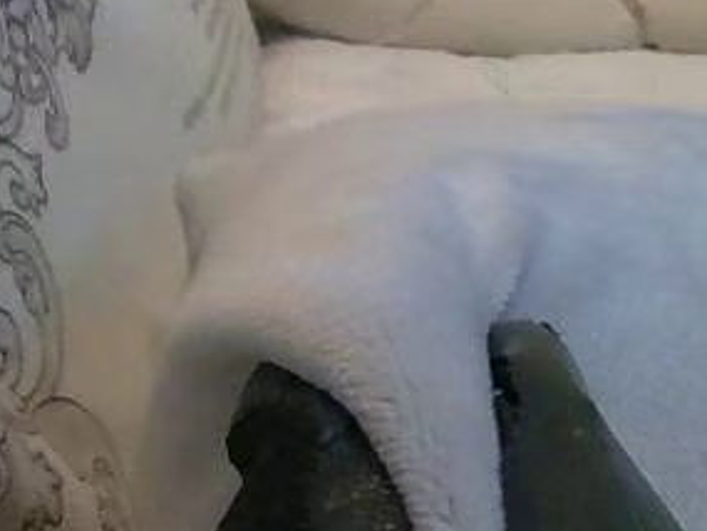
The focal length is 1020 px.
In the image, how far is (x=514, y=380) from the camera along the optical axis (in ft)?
0.251

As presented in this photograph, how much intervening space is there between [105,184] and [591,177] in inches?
12.83

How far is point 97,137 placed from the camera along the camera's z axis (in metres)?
0.428

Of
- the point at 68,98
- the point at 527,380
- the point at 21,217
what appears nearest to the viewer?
the point at 527,380

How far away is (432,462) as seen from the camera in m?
0.066

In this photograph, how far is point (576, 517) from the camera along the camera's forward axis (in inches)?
2.53

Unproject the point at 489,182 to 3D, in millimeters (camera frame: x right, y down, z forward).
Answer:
(15, -9, 110)

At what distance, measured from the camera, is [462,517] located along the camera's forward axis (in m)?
0.064

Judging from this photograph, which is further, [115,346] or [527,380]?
[115,346]

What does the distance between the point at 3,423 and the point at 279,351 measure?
0.215 meters

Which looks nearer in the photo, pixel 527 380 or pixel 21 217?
pixel 527 380

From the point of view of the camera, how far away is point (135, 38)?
1.700ft

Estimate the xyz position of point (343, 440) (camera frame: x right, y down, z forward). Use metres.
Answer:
(-0.001, 0.012, 0.068)

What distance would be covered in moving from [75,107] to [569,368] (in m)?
0.359

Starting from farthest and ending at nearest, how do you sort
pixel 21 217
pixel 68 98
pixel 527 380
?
pixel 68 98 → pixel 21 217 → pixel 527 380

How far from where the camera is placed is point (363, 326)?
7.3 cm

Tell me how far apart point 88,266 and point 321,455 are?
328 mm

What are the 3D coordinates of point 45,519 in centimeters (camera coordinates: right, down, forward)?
(-8.5, 7.1, 28.0)

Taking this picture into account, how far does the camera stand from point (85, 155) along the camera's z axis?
0.409 metres

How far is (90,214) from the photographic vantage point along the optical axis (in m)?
0.399
